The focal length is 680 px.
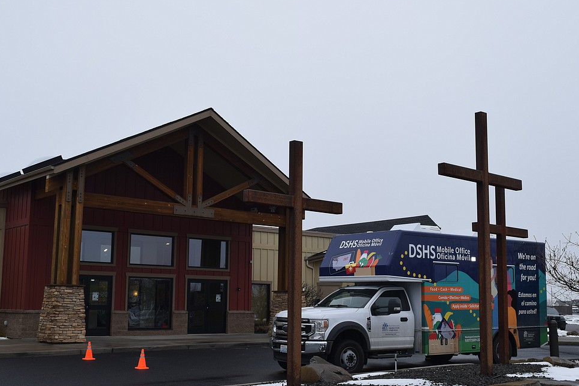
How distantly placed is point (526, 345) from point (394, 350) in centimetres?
390

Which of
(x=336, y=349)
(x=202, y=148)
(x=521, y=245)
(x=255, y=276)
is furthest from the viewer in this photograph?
(x=255, y=276)

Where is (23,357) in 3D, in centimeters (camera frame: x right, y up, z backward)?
(-677, -419, -1727)

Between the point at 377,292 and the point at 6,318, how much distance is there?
1468 cm

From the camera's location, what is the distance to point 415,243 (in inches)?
579

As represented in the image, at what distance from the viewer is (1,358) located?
16.8m

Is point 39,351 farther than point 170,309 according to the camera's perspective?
No

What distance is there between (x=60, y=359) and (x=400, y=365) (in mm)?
8449

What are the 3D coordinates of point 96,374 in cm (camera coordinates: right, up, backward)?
(-389, -367, -1366)

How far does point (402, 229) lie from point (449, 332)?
260 cm

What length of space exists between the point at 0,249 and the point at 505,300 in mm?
18841

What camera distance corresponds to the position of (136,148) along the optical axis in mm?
23131

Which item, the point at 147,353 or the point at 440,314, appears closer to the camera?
the point at 440,314

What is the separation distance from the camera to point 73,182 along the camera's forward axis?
21380mm

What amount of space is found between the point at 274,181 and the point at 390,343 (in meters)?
13.2

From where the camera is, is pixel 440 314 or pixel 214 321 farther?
pixel 214 321

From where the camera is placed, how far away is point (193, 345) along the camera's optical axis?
21.2m

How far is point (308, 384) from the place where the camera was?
33.0 feet

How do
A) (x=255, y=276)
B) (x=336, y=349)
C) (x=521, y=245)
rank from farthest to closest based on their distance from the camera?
(x=255, y=276) > (x=521, y=245) > (x=336, y=349)

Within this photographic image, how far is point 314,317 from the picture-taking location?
1348cm

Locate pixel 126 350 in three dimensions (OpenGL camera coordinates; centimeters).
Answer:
(-468, -451, -1939)

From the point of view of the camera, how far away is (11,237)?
949 inches

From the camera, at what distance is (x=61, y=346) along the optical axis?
19.4 meters
